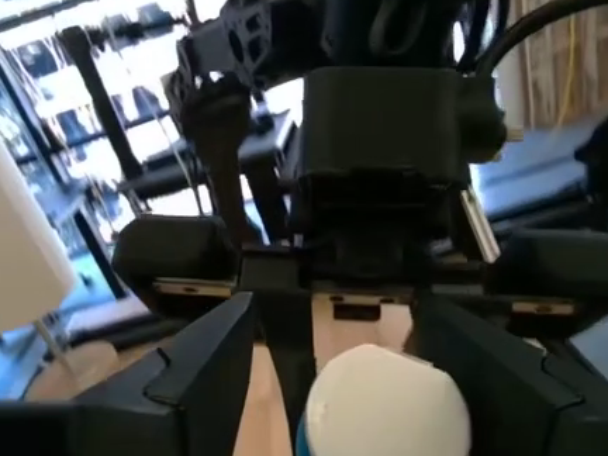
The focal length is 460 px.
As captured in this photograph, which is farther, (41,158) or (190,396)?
(41,158)

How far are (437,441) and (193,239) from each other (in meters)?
0.115

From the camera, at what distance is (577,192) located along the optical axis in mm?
775

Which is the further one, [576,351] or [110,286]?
[110,286]

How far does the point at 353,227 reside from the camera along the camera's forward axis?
17.4cm

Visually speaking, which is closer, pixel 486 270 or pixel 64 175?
pixel 486 270

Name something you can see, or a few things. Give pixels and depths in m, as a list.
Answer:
- white cap (387, 413): 0.078 m

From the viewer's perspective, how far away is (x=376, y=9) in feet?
0.555

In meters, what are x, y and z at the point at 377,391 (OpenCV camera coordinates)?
(0.013, 0.029, 0.080)

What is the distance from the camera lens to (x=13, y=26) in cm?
289.5

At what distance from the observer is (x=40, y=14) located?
2.884 m

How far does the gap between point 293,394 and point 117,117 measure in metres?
1.161

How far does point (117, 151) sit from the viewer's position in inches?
46.65

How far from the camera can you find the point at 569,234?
0.165m

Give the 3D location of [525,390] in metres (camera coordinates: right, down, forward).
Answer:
(0.031, 0.023, 0.064)

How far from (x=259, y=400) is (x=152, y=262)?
0.468m

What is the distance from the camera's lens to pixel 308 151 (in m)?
0.134

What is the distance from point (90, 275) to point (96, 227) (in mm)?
505
